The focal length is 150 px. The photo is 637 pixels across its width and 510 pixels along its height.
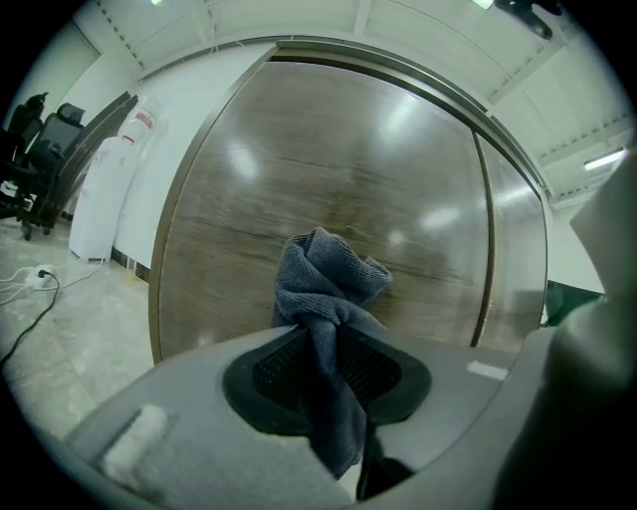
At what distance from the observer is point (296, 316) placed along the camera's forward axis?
96mm

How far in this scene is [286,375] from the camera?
7.1 centimetres

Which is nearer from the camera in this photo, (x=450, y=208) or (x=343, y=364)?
(x=343, y=364)

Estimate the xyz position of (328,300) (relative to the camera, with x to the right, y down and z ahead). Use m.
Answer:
(0.005, 0.033, 0.095)

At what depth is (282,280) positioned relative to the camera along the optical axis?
0.098m

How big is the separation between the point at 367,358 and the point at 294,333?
0.046 meters

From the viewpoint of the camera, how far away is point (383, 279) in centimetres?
10.1

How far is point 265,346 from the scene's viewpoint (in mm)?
68

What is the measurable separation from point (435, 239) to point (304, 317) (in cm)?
14.7

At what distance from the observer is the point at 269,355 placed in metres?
0.060

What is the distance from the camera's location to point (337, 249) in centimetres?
9.9

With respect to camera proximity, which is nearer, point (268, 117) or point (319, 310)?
point (319, 310)

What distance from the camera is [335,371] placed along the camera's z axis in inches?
3.48

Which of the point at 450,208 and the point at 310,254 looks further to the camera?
the point at 450,208

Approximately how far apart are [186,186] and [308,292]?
183 mm

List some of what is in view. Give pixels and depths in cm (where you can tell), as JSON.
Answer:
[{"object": "locker door", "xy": [299, 168]}, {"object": "cloth", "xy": [328, 273], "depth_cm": 10.1}]

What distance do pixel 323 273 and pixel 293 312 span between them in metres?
0.033

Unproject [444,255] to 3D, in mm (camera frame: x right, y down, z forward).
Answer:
(130, 5, 132)
